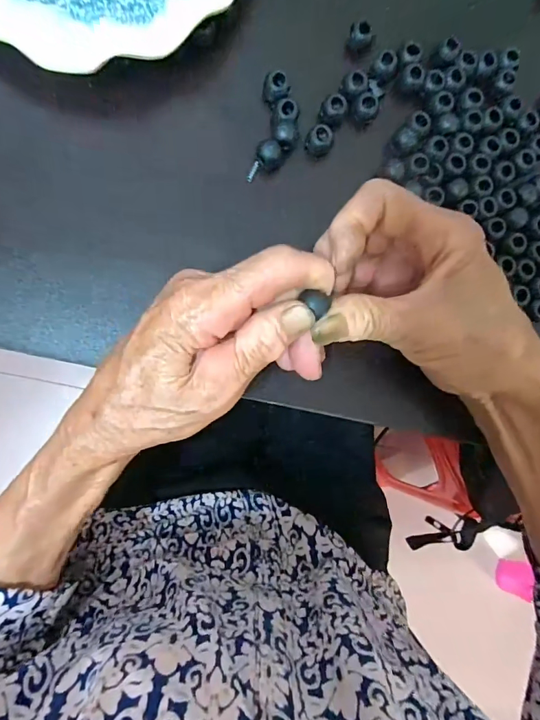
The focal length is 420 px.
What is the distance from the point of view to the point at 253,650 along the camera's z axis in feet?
0.73

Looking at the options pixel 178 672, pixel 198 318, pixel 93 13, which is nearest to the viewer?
pixel 198 318

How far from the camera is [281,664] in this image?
0.723 ft

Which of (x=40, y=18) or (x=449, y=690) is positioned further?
(x=449, y=690)

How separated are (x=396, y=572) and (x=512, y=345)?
2.055 ft

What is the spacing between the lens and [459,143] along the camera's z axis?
0.26 m

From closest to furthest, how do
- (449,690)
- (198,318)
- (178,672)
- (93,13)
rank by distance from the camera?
1. (198,318)
2. (178,672)
3. (93,13)
4. (449,690)

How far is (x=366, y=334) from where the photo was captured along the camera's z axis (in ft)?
0.64

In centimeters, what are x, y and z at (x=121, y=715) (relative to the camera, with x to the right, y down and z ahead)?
(-6.3, 15.0, 17.7)

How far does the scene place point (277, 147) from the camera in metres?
0.24

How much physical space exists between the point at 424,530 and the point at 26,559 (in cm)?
64.4

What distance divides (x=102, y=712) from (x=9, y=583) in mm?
91

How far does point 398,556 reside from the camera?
702 millimetres

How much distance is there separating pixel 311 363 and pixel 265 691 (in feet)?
0.52

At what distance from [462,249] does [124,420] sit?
174 mm

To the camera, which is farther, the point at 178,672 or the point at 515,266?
the point at 515,266

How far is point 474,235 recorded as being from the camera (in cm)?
19.8

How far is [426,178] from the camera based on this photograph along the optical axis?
25.2 cm

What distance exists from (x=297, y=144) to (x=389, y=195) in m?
0.09

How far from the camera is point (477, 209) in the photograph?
0.26 m

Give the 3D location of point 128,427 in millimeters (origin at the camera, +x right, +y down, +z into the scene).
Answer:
(-63, 30, 186)

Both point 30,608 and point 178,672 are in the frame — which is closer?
point 178,672

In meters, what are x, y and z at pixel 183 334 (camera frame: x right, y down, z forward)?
(-0.036, -0.011, 0.177)
